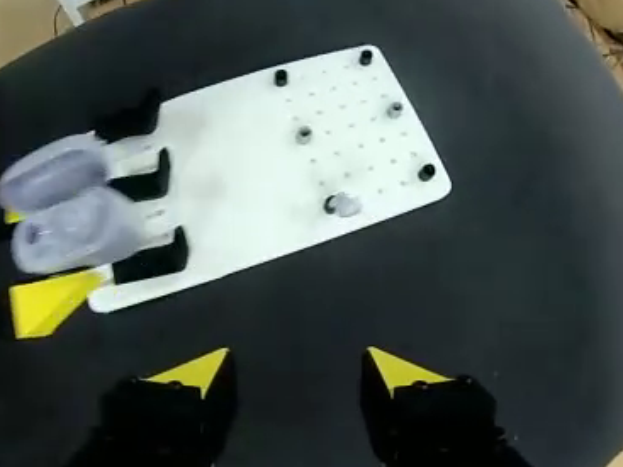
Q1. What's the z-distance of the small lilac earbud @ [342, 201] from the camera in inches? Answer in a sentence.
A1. The camera is separated from the small lilac earbud @ [342, 201] by 9.1 inches.

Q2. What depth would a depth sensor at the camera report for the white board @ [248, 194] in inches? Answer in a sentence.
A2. In camera coordinates, the white board @ [248, 194] has a depth of 10.3 inches.

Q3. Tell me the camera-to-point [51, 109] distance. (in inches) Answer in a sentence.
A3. In this image, the depth of point [51, 109] is roughly 11.2 inches.

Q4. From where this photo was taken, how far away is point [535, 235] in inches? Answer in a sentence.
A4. Measured from the camera, point [535, 235] is 10.6 inches away.

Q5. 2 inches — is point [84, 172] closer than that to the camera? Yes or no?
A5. no

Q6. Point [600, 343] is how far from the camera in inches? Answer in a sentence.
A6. Point [600, 343] appears at a camera distance of 9.7 inches.

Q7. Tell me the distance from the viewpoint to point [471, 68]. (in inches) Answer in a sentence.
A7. Point [471, 68] has a depth from the camera of 12.1 inches.

